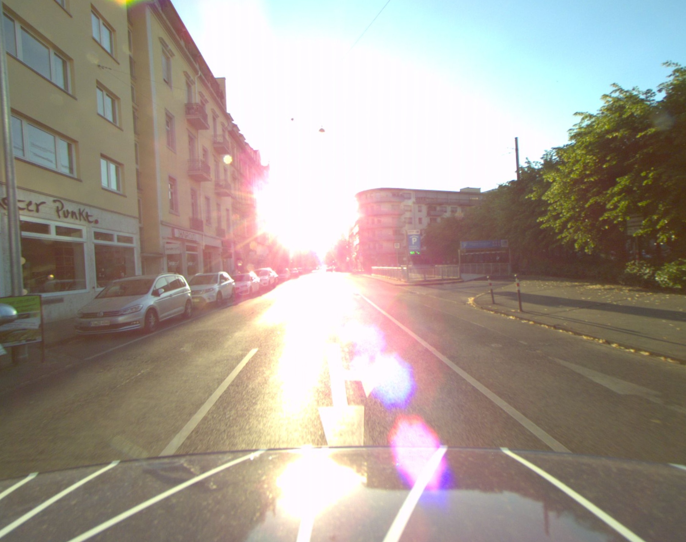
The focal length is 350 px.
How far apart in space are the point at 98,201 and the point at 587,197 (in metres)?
20.9

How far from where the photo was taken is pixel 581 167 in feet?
49.2

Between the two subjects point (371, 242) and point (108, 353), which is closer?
point (108, 353)

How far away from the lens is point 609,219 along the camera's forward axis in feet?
52.4

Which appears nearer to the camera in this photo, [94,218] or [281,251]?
[94,218]

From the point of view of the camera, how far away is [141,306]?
29.4 ft

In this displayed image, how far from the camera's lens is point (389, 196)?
77.0 meters

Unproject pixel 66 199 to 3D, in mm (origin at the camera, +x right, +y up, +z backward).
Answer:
(-10127, 2592, -12186)

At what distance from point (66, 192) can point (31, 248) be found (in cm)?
706

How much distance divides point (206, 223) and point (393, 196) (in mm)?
56033

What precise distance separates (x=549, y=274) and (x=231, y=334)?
2287 centimetres

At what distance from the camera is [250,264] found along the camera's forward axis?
1657 inches

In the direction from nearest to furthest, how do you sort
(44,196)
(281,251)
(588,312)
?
(588,312)
(44,196)
(281,251)

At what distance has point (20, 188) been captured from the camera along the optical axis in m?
10.2

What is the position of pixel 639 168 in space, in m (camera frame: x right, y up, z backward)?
(10.18, 3.56, -12.69)

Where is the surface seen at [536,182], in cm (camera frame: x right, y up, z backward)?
(1206, 554, -2274)

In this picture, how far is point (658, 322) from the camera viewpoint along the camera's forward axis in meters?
8.31

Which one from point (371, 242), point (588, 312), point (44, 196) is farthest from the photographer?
point (371, 242)

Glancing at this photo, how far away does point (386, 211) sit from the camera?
77.2 metres

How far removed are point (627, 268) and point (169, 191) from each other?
2370 cm

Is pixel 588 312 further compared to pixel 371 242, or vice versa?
pixel 371 242

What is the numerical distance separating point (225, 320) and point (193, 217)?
641 inches

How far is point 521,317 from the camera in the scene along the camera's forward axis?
32.7ft
